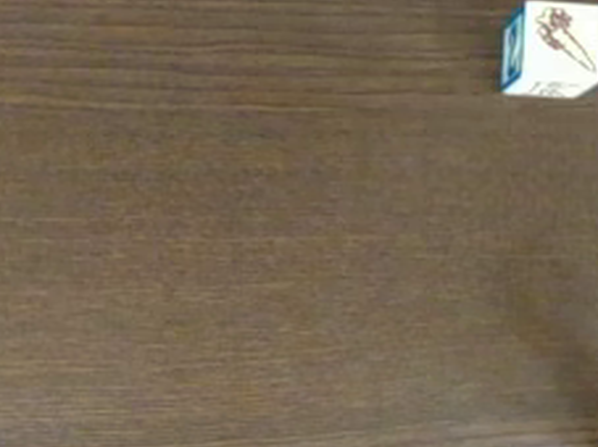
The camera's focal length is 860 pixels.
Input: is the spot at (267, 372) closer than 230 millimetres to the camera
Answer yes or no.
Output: no
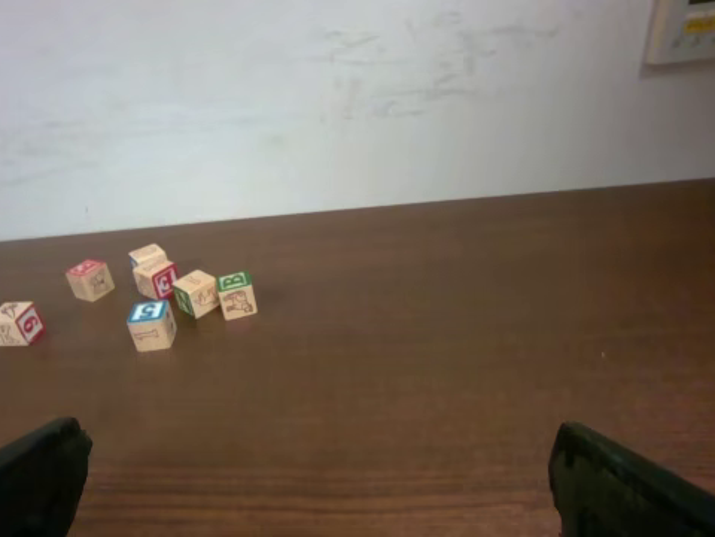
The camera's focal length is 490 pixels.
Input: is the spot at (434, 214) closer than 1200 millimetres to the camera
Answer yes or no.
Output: yes
